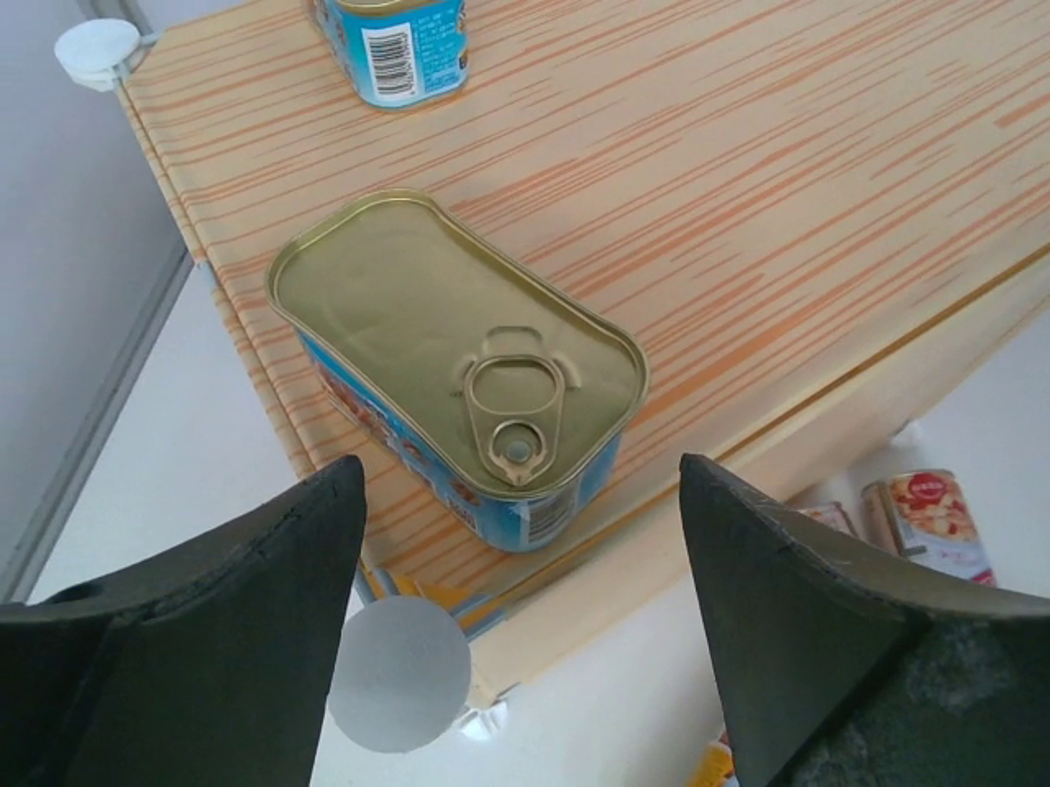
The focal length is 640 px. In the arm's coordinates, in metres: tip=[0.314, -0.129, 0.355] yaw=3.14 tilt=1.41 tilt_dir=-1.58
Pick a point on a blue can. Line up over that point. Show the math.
Blue can: at (402, 48)
Spot straight below the gripper: (520, 474)
Offset right in the image ≈ -0.045 m
Offset up in the image ≈ 0.181 m
Image right, in the arm's axes = (cos(yaw), sin(yaw)) = (cos(3.14), sin(3.14)) = (-1.000, 0.002)
Image up, in the arm's axes = (-sin(yaw), cos(yaw)) = (-0.002, -1.000)
Move = offset right * image right + offset up * image up = -0.045 * (-1.000, 0.002) + 0.181 * (-0.002, -1.000) = (0.045, -0.181) m
Goal = tip + move = (0.314, -0.129) + (0.045, -0.181) = (0.359, -0.310) m
Distance to move = sqrt(0.045^2 + (-0.181)^2) = 0.187 m
Lined up before moving (within 0.02 m)? 0.187 >= 0.02, so no
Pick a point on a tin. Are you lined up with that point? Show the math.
Tin: at (501, 389)
Spot straight below the gripper: (520, 474)
Offset right in the image ≈ -0.005 m
Offset up in the image ≈ 0.017 m
Image right, in the arm's axes = (cos(yaw), sin(yaw)) = (cos(3.14), sin(3.14)) = (-1.000, 0.002)
Image up, in the arm's axes = (-sin(yaw), cos(yaw)) = (-0.002, -1.000)
Move = offset right * image right + offset up * image up = -0.005 * (-1.000, 0.002) + 0.017 * (-0.002, -1.000) = (0.005, -0.017) m
Goal = tip + move = (0.314, -0.129) + (0.005, -0.017) = (0.319, -0.146) m
Distance to move = sqrt(0.005^2 + (-0.017)^2) = 0.018 m
Lined up (within 0.02 m)? 0.018 < 0.02, so yes
